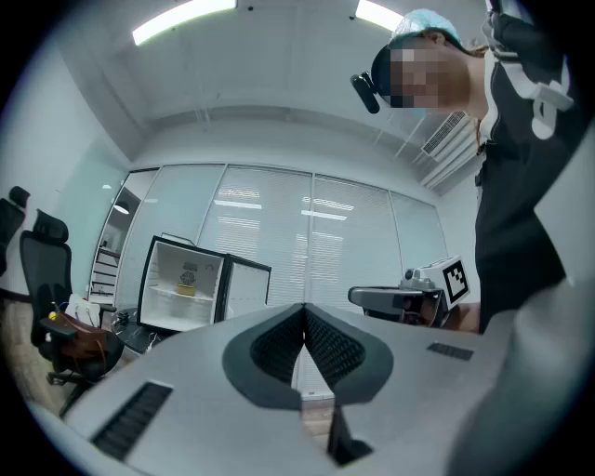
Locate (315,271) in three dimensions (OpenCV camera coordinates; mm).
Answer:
(138, 317, 1281)

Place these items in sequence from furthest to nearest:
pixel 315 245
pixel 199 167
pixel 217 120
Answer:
pixel 217 120 > pixel 199 167 > pixel 315 245

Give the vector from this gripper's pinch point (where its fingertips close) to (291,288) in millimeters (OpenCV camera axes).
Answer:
(-91, 405, 1088)

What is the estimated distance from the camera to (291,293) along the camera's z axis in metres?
1.184

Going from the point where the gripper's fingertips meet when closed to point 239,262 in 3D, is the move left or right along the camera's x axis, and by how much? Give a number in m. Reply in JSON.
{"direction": "left", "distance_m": 0.363}

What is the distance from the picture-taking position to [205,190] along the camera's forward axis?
1.418 metres

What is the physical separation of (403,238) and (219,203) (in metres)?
2.217

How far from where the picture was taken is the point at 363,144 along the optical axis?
2.058 m

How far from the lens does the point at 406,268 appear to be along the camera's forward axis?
141.6 centimetres

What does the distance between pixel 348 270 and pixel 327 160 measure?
1473 millimetres

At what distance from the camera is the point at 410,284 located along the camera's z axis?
206 millimetres

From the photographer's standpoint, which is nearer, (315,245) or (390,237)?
(315,245)

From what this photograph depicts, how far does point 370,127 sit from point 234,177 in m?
2.359

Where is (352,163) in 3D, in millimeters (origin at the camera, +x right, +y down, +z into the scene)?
(759, -1082, 1844)

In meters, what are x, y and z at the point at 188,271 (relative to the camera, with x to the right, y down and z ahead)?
(-0.726, 0.220, 0.751)

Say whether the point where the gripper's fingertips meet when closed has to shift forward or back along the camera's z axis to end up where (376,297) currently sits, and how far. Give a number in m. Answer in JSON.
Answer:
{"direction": "forward", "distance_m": 0.056}

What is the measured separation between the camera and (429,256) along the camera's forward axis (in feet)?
5.012

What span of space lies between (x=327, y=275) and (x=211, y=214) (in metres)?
1.345

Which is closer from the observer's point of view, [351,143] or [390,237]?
[390,237]

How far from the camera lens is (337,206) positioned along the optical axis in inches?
61.39

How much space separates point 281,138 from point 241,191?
1100 mm

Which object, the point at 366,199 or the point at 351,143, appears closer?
the point at 366,199

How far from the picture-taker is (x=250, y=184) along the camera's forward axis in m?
1.521

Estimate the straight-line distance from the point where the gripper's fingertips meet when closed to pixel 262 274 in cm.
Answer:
91.5

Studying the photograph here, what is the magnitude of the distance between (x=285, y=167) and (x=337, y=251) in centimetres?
117.9

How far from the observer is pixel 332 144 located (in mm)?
1925

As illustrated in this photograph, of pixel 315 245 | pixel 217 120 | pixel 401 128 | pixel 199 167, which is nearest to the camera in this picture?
pixel 315 245
